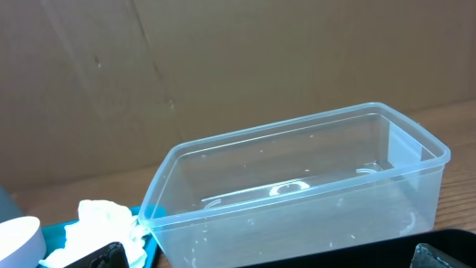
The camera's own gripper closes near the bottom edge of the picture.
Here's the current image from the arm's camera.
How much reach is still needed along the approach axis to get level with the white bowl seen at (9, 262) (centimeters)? 19.1
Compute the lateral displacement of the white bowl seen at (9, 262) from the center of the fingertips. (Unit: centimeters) 31.1 left
